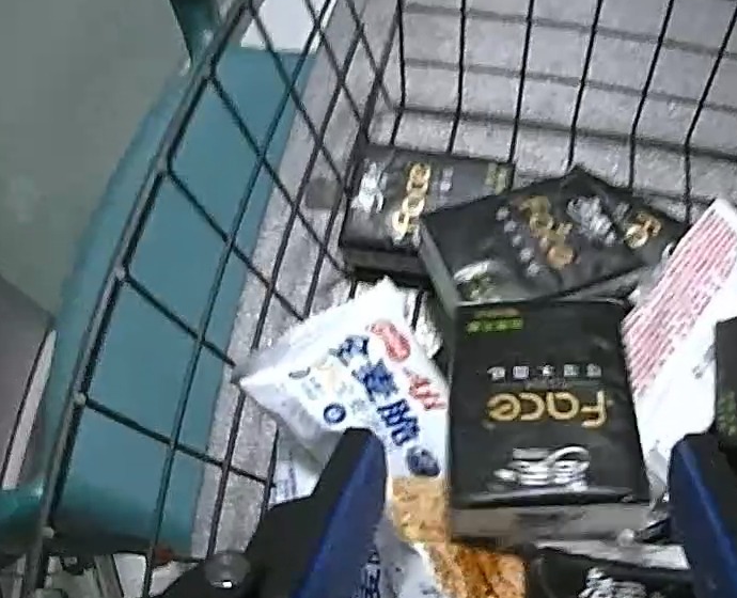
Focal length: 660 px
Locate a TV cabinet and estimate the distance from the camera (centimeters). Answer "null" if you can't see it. null
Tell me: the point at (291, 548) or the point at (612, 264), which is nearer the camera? the point at (291, 548)
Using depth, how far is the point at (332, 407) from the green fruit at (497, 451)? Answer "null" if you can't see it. null
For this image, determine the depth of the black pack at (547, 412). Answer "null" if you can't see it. approximately 14.0 centimetres
